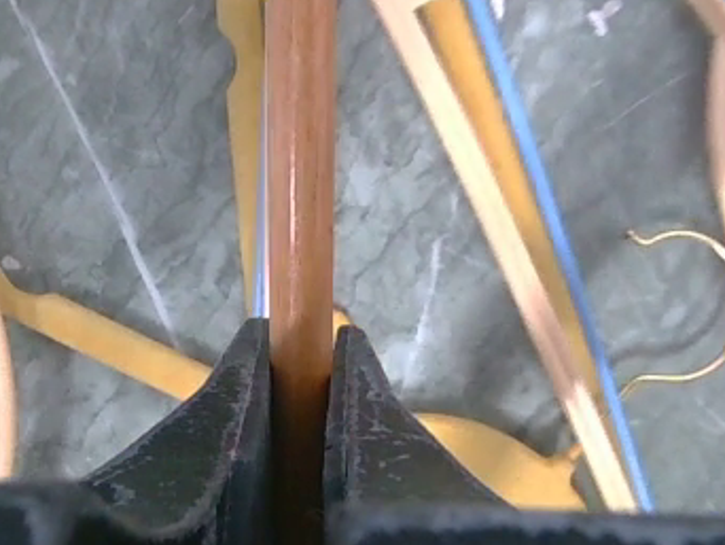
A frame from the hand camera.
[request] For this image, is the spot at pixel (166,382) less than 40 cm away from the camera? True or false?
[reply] True
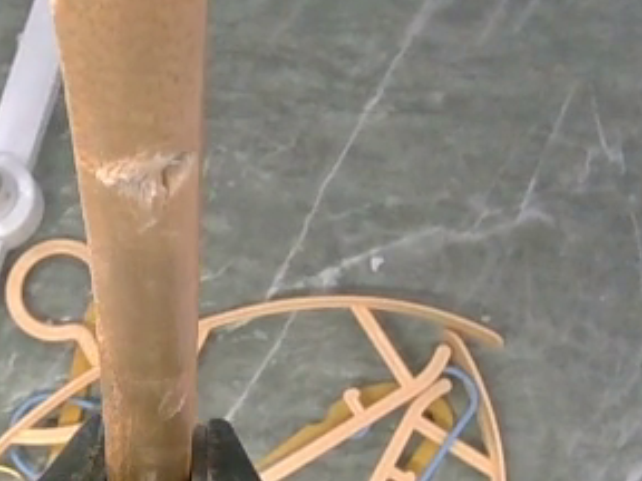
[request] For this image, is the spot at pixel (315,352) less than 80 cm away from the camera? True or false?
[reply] True
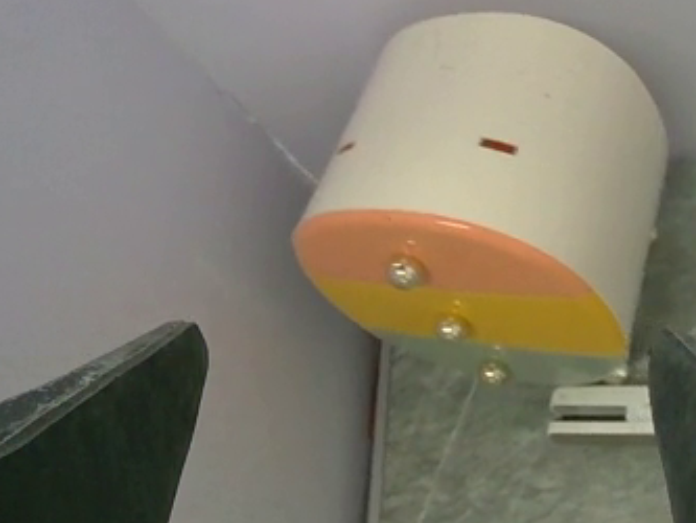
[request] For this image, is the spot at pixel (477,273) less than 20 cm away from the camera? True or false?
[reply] False
